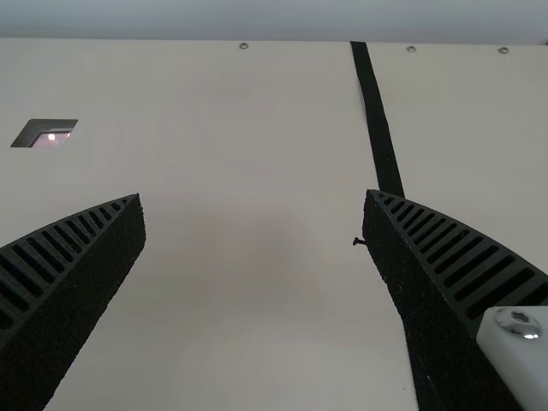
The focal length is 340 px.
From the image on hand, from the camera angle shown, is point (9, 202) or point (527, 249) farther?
point (9, 202)

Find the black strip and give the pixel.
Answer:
[377, 119]

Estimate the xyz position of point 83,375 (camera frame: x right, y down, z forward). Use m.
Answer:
(-0.141, 0.125, 0.245)

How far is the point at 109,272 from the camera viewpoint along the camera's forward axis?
0.311 feet

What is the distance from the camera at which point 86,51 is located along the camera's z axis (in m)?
0.52

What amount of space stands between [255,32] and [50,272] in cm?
57.3

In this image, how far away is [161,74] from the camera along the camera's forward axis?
0.48 metres

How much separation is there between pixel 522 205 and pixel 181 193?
13.59 inches

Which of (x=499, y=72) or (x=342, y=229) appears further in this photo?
(x=499, y=72)

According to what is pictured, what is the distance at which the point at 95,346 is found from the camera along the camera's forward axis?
25.7 centimetres

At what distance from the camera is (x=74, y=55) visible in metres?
0.51

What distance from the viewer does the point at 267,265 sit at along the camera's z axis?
29.5 centimetres

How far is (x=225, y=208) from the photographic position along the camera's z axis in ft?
1.09

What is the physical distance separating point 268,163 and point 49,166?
24.4 centimetres

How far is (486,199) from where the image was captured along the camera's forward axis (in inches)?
13.32

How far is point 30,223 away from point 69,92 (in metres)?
0.22

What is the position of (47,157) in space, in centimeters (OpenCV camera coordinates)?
(-25.9, -5.5, 37.9)

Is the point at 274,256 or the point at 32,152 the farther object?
the point at 32,152
